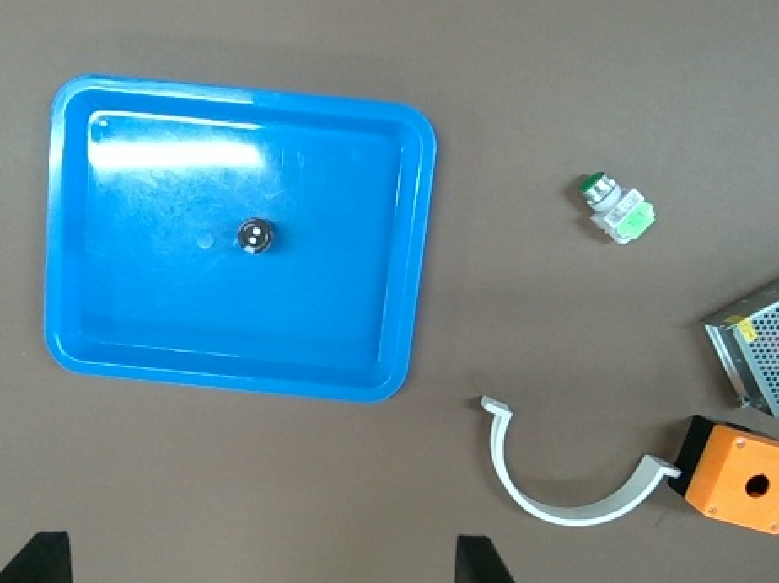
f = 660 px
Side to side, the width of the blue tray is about 0.330 metres.
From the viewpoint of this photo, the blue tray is 0.591 metres away.
